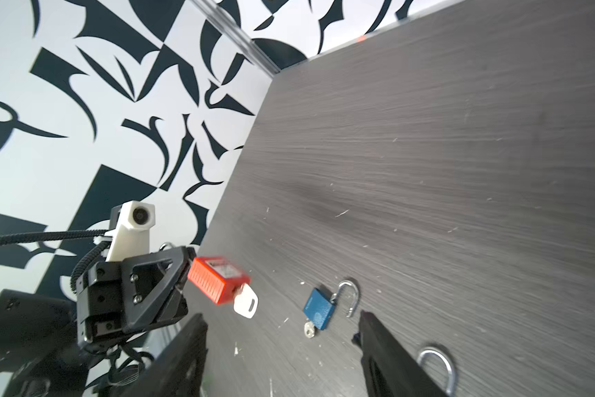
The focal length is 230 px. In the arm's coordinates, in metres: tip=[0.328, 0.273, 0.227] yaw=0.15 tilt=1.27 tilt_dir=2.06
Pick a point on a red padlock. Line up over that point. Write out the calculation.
Red padlock: pixel (218, 280)
Going straight down, the gripper lands at: (444, 355)
Gap right in the picture ≈ -0.111 m
Gap up in the picture ≈ 0.050 m
Picture right, in the arm's axes = (cos(yaw), sin(yaw)) = (cos(0.15), sin(0.15)) = (0.989, 0.149)
Picture up, in the arm's axes = (-sin(yaw), cos(yaw)) = (-0.149, 0.989)
Move = gap right * picture right + gap up * picture up = -0.111 * (0.989, 0.149) + 0.050 * (-0.149, 0.989) = (-0.117, 0.033) m
Goal = tip + move = (0.328, 0.273) + (-0.117, 0.033) = (0.211, 0.306) m
Length of the move = sqrt((-0.117)^2 + 0.033^2) = 0.122 m
Lined up before the move (within 0.02 m)? 0.122 >= 0.02, so no
